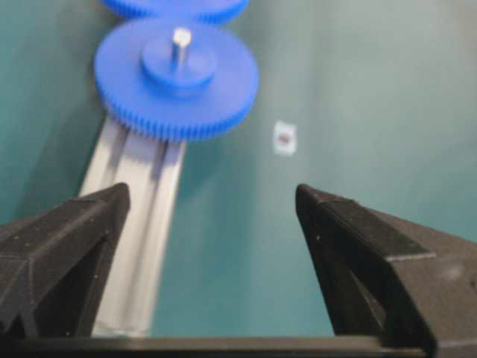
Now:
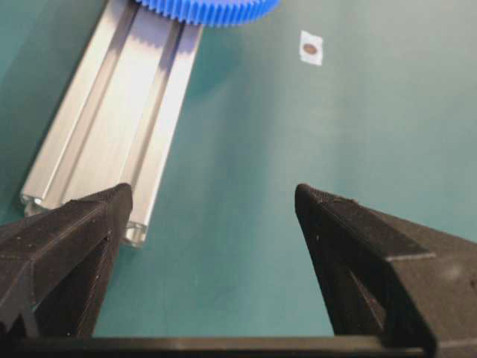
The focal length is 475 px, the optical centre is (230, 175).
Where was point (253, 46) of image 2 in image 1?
[232, 144]
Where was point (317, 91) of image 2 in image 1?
[292, 180]
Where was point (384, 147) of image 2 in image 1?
hidden
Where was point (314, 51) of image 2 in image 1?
[288, 140]
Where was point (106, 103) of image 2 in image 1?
hidden
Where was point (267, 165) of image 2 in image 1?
[248, 259]
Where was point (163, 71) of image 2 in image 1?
[153, 184]
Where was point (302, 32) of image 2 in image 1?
[277, 123]
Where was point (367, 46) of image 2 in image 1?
[337, 127]
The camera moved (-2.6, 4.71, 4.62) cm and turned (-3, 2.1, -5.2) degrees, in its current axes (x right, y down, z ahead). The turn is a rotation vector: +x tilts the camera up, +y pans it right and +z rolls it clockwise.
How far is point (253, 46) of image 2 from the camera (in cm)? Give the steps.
Match in image 1: (232, 144)
Lens distortion: small
Without the rotation = (232, 144) rotated by (3, -2.1, 5.2) degrees = (219, 118)
Parallax in y = 118 − 46 = 72 px
Pixels from centre = 118 − 175 = -57 px
Depth = (focal length × move down − pixels from centre × move ahead) ÷ parallax = (475 × 4.71 − (-57) × 4.62) ÷ 72 = (2237.25 − (-263.34)) ÷ 72 = 2500.59 ÷ 72 = 34.7 cm
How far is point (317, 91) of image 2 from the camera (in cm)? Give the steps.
Match in image 1: (292, 180)
Lens distortion: small
Without the rotation = (292, 180) rotated by (3, -2.1, 5.2) degrees = (275, 160)
Parallax in y = 160 − 91 = 69 px
Pixels from centre = 160 − 175 = -15 px
Depth = (focal length × move down − pixels from centre × move ahead) ÷ parallax = (475 × 4.71 − (-15) × 4.62) ÷ 69 = (2237.25 − (-69.3)) ÷ 69 = 2306.55 ÷ 69 = 33.4 cm
